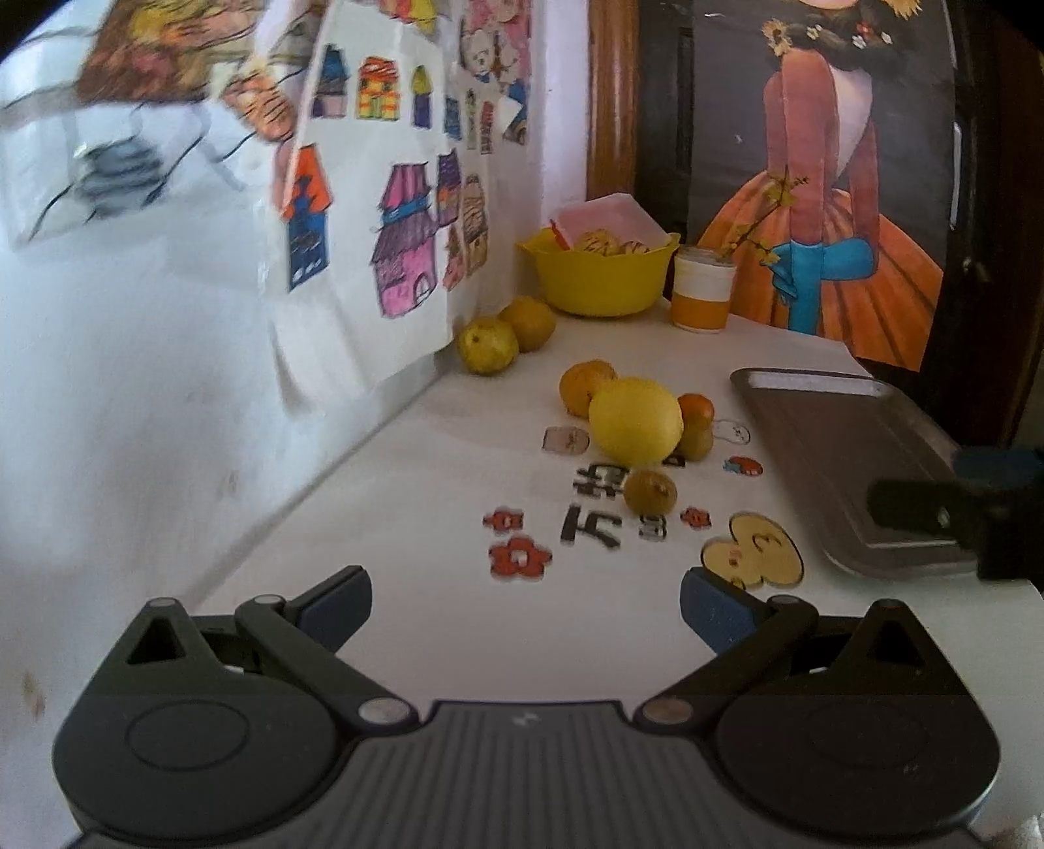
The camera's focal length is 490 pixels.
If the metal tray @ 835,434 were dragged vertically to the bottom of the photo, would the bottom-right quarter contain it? yes
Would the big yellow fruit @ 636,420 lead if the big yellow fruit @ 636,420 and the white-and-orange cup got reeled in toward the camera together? yes
